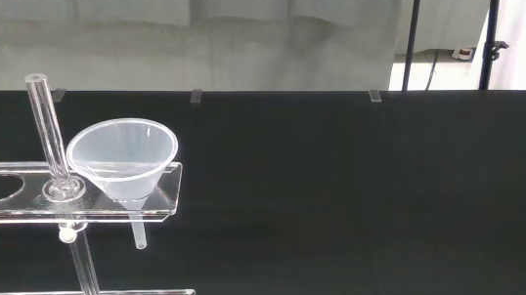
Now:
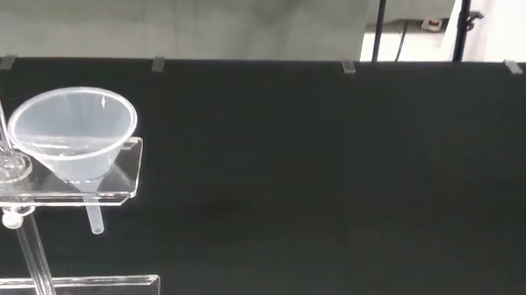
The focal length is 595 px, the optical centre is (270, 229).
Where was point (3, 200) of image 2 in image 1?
[60, 217]
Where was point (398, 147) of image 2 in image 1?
[422, 172]
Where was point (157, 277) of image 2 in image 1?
[193, 292]
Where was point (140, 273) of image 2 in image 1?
[178, 287]
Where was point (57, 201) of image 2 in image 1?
[106, 218]
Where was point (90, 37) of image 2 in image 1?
[133, 71]
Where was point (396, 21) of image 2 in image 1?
[426, 50]
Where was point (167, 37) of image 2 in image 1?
[205, 70]
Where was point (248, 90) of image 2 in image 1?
[280, 119]
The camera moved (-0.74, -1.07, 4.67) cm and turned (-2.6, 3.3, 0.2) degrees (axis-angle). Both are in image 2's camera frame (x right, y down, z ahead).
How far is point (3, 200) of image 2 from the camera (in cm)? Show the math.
In image 1: (60, 217)
Lens distortion: small
Corrected for the turn = (60, 217) rotated by (2.6, -3.3, -0.2) degrees = (20, 190)
Disparity in x = 20 − 3 = 17 px
Pixels from centre = 20 − 270 = -250 px
Depth = (focal length × move right − pixels from centre × move ahead) ÷ disparity = (595 × (-0.74) − (-250) × 4.67) ÷ 17 = (-440.3 − (-1167.5)) ÷ 17 = 727.2 ÷ 17 = 42.8 cm
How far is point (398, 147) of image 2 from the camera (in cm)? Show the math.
In image 1: (422, 172)
Lens distortion: small
Corrected for the turn = (422, 172) rotated by (2.6, -3.3, -0.2) degrees = (386, 145)
Disparity in x = 386 − 398 = -12 px
Pixels from centre = 386 − 270 = 116 px
Depth = (focal length × move right − pixels from centre × move ahead) ÷ disparity = (595 × (-0.74) − 116 × 4.67) ÷ (-12) = (-440.3 − 541.72) ÷ (-12) = -982.02 ÷ (-12) = 81.8 cm
